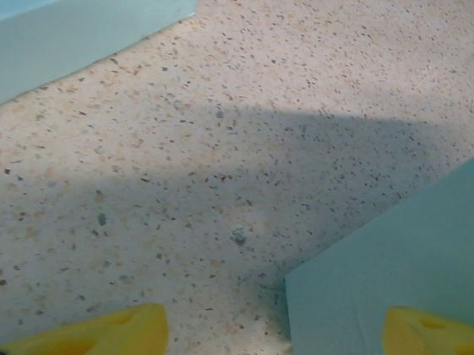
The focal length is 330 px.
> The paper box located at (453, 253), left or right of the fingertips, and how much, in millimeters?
right by 47mm
